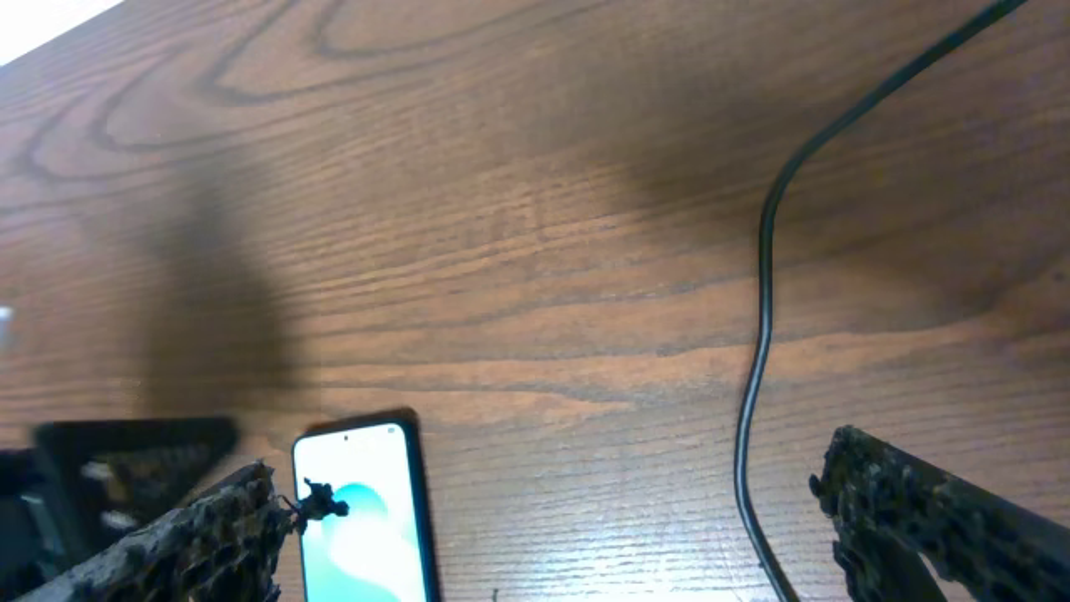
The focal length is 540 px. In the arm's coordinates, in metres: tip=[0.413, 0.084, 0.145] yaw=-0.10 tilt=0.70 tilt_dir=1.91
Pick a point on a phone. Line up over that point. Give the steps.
Phone: pixel (365, 549)
Going straight down, the gripper lands at: (650, 444)
Error right in the image ≈ -0.141 m
Error up in the image ≈ -0.055 m
Image right, in the arm's axes = (cos(yaw), sin(yaw)) = (cos(-0.10), sin(-0.10)) = (0.995, -0.100)
Image up, in the arm's axes = (-sin(yaw), cos(yaw)) = (0.100, 0.995)
Move = error right × image right + error up × image up = -0.141 × (0.995, -0.100) + (-0.055) × (0.100, 0.995) = (-0.146, -0.041) m
Target = tip + move = (0.413, 0.084) + (-0.146, -0.041) = (0.267, 0.043) m
Length of the move = √((-0.146)² + (-0.041)²) = 0.152 m
Lined up before moving (within 0.02 m)? 0.152 ≥ 0.02, so no
